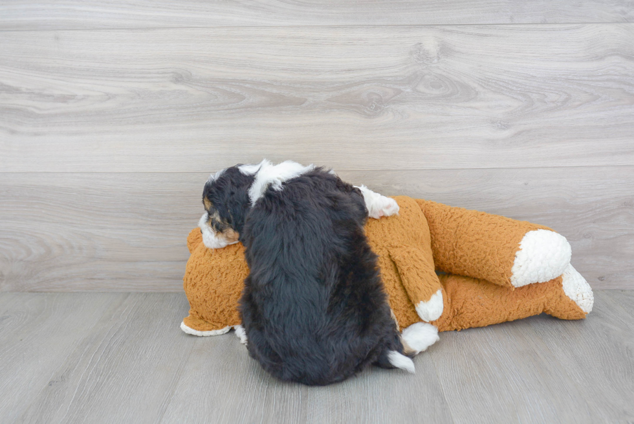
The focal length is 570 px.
Out of the point at [152, 292] and the plush toy, which is closer in? Use a full sentence. From the camera's viewpoint, the closer of the point at [152, 292] and the plush toy is the plush toy.
Need depth of the point at [429, 126] from the camera. Use a full sentence. The point at [429, 126] has a depth from the camera of 30.3 in.
What distance is the point at [209, 133] from the camera at? Use a full sentence. Measured from the camera, the point at [209, 133] is 30.8 in away.
What's the range from the camera to the point at [517, 144]? Use a full sentence. Relative to the camera, the point at [517, 144] sits at a depth of 30.4 in.
